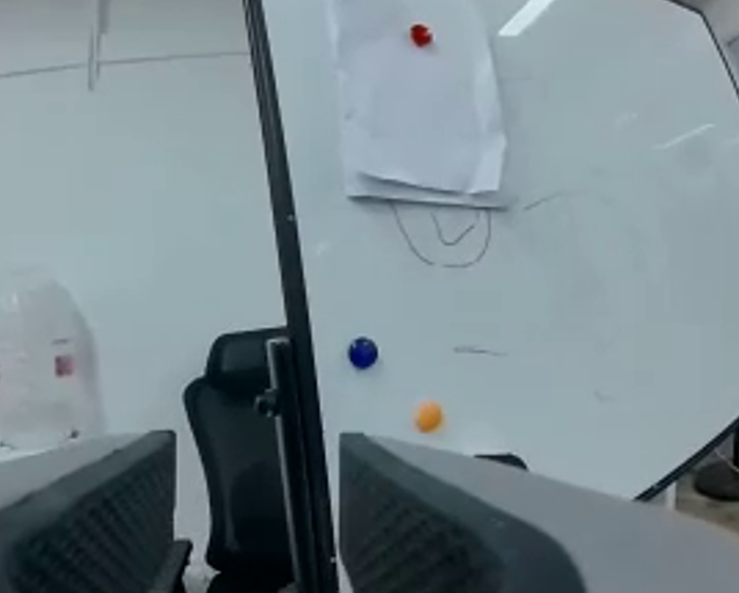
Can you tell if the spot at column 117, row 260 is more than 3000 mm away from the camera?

No.

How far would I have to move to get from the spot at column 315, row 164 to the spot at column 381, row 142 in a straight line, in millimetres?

79

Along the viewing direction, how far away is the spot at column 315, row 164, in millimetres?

408

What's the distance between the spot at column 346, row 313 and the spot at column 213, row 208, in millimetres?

1064

